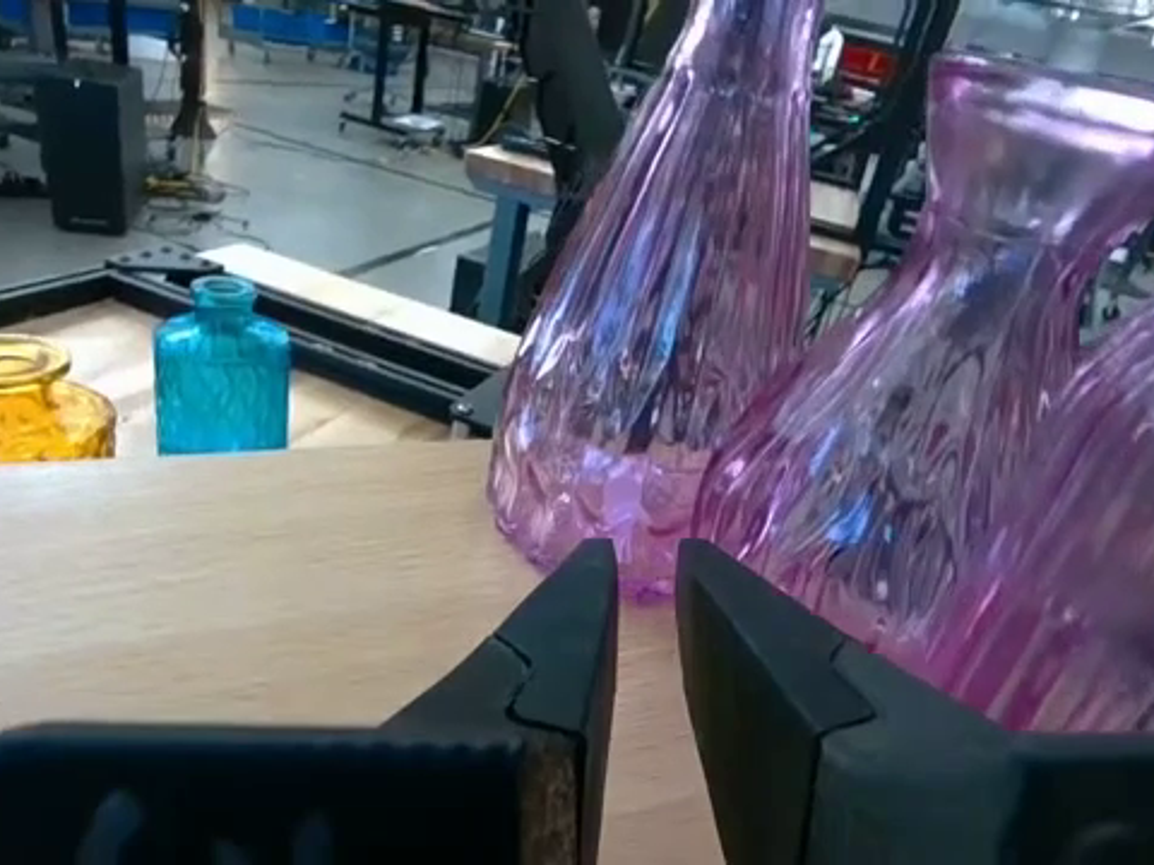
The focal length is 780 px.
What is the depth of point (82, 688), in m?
0.121
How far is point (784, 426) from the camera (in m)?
0.128
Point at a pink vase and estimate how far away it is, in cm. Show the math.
Pixel: (662, 332)
Edge pixels: (539, 565), (809, 52)
Size in pixels = sqrt((809 - 539)^2 + (565 - 52)^2) = 580 px
Actual size ≈ 11.4 cm
Depth = focal length * actual size / size in pixels = 780 * 11.4 / 580 = 15.3 cm
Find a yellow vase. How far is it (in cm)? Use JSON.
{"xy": [6, 412], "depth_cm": 29.0}
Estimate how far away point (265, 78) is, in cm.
528.3
